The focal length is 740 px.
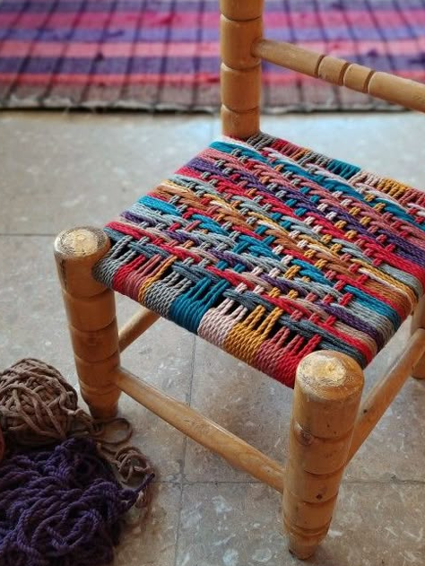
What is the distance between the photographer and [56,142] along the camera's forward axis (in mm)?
1513

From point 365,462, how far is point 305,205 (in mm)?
348

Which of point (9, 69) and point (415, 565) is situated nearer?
point (415, 565)

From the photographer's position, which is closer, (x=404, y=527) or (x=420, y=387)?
(x=404, y=527)

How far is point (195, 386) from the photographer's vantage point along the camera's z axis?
1.03m

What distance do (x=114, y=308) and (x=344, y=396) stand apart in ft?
1.10

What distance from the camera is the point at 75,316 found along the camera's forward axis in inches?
32.7

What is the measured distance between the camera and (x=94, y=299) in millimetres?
810

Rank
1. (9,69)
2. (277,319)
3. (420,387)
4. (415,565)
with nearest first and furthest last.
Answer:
(277,319), (415,565), (420,387), (9,69)

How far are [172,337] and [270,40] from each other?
453 mm

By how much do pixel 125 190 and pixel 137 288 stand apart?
680 mm

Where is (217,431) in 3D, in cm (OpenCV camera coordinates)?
(1, 17, 82)

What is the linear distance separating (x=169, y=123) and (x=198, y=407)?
0.76 metres

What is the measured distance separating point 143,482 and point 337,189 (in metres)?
0.42

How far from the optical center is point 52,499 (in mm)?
842

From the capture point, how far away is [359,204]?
2.66 feet

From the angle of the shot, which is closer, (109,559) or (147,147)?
(109,559)

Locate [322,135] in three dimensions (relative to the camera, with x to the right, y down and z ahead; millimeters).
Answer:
(229, -307, 1519)

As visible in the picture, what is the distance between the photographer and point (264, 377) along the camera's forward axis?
1.04 meters

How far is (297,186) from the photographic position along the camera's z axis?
2.76 feet

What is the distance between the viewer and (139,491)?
88 cm

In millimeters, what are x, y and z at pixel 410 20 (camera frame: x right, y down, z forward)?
(507, -674, 1854)

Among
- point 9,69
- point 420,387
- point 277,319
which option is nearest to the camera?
point 277,319
